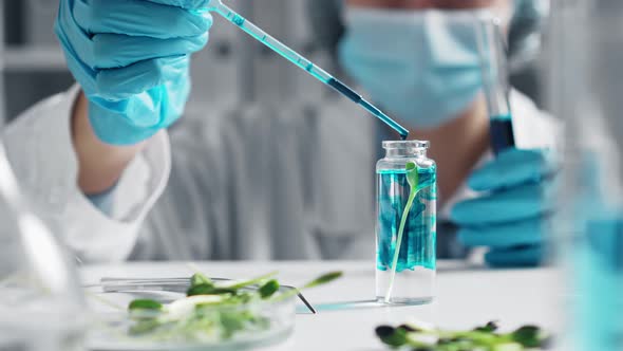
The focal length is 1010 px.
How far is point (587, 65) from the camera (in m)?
0.356
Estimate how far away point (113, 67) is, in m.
0.585
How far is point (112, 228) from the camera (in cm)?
72.6
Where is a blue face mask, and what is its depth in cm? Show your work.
Location: (414, 61)
Endpoints: (344, 36), (482, 85)
Size in the image = sqrt((482 - 344)**2 + (85 - 36)**2) = 146 px
Real size ~ 12.4 cm
Depth = focal length * real size / size in the image = 1010 * 12.4 / 146 = 85.8 cm
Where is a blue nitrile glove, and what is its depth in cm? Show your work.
Location: (509, 207)
Endpoints: (490, 264), (528, 150)
Size in the image = sqrt((528 - 490)**2 + (264 - 150)**2) = 120 px
Real size ~ 8.2 cm
Depth = focal length * real size / size in the image = 1010 * 8.2 / 120 = 69.0 cm
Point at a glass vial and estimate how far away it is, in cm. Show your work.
Location: (414, 225)
Endpoints: (406, 141), (406, 301)
Size in the image = 301 - 141 = 160 px
Real size ~ 8.2 cm
Depth = focal length * real size / size in the image = 1010 * 8.2 / 160 = 51.8 cm
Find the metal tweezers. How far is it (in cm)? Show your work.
Location: (164, 285)
Endpoints: (86, 285), (305, 298)
Size in the image = sqrt((305 - 86)**2 + (298 - 285)**2) = 219 px
Real size ~ 10.8 cm
Depth = focal length * real size / size in the image = 1010 * 10.8 / 219 = 49.8 cm
